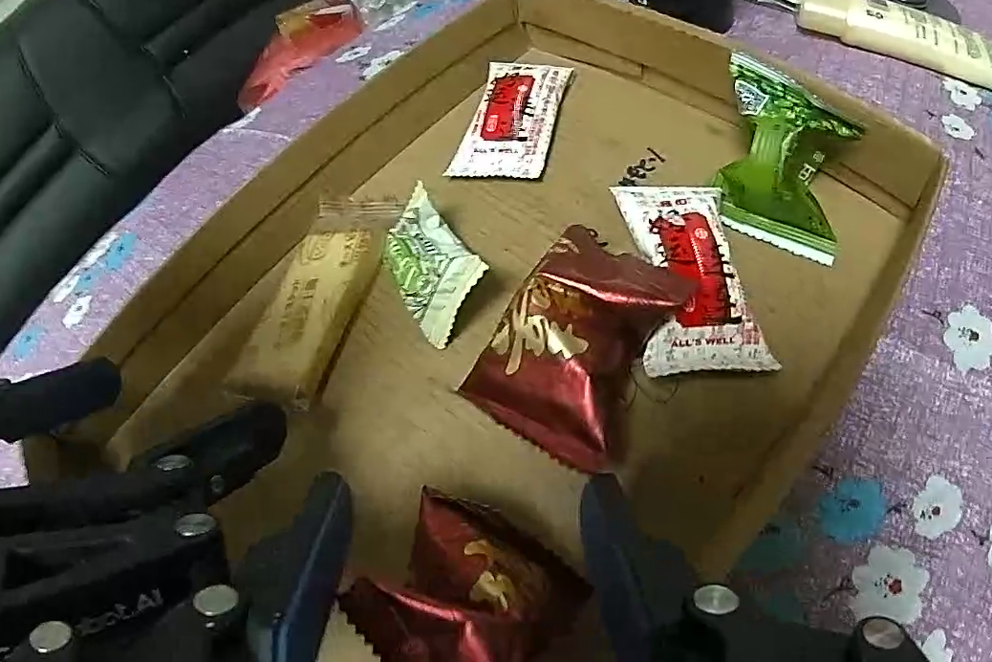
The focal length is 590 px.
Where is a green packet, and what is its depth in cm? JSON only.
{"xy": [432, 268], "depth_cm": 18.1}
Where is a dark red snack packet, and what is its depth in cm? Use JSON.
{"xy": [549, 375], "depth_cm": 14.8}
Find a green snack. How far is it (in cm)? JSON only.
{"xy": [766, 198], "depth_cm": 16.6}
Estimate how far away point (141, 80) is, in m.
0.843
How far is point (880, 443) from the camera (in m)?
0.139
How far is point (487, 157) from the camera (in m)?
0.221
